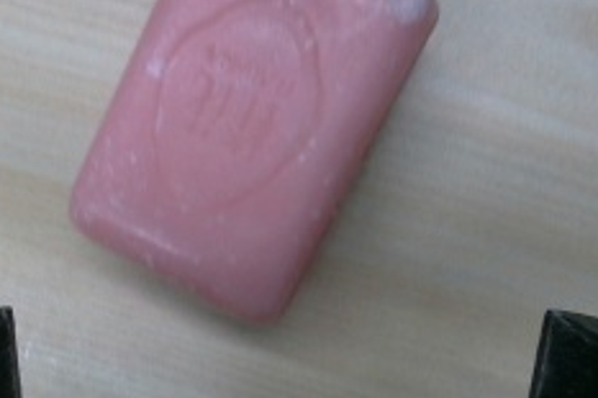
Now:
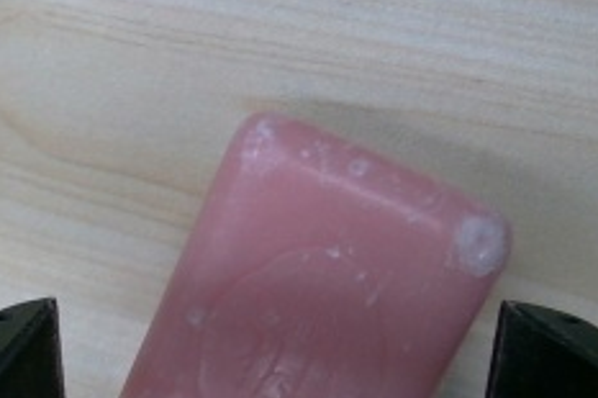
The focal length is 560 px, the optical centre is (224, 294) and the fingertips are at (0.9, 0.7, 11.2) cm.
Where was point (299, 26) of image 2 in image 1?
out of view
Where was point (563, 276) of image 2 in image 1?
[487, 79]
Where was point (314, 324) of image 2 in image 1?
[259, 67]
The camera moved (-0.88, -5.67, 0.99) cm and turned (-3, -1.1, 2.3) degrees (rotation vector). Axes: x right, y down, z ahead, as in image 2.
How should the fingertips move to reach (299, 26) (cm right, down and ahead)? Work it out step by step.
In image 1: out of view, so can't triangulate
Depth ≈ 12.0 cm
Right of the camera = (x - centre x) * depth / focal length = (299 - 224) * 12.0 / 560 = 1.6 cm
Down from the camera = (y - centre y) * depth / focal length = (26 - 294) * 12.0 / 560 = -5.7 cm
Offset = (right, down, depth) - fingertips = (1.6, -5.7, 12.0) - (0.9, 0.7, 11.2) = (0.7, -6.4, 0.8) cm
Is that point where the fingertips would close? no
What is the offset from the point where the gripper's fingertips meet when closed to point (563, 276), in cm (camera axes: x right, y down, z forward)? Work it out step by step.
In image 1: (487, 79)
Lens distortion: small
Corrected for the turn = (487, 79) rotated by (3, 1.1, -2.3) degrees = (497, 31)
Parallax in y = 31 - 276 = -245 px
Pixels from centre = 31 - 294 = -263 px
Depth = (focal length * move down - pixels from centre * move ahead) / parallax = (560 * (-5.67) - (-263) * 0.99) / (-245) = (-3175.2 - (-260.37)) / (-245) = -2914.83 / (-245) = 11.9 cm
Right of the camera = (x - centre x) * depth / focal length = (563 - 224) * 11.9 / 560 = 7.2 cm
Down from the camera = (y - centre y) * depth / focal length = (276 - 294) * 11.9 / 560 = -0.4 cm
Offset = (right, down, depth) - fingertips = (7.2, -0.4, 11.9) - (0.9, 0.7, 11.2) = (6.3, -1.1, 0.7) cm
Is that point where the fingertips would close? no
